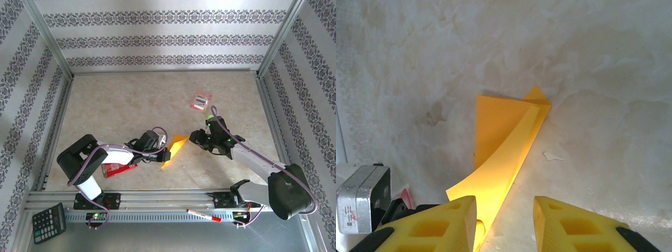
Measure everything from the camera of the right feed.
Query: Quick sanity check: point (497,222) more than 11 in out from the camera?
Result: nope
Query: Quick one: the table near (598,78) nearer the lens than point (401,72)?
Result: yep
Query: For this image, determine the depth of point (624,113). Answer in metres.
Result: 0.124
